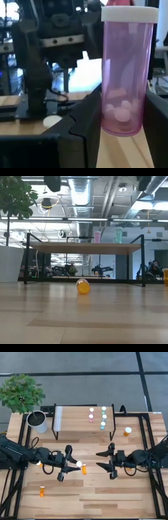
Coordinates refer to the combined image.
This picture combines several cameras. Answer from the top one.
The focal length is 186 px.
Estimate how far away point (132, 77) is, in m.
0.092
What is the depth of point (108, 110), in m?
0.097
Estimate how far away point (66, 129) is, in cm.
6.2
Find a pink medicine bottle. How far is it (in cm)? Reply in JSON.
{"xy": [127, 71], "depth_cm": 9.2}
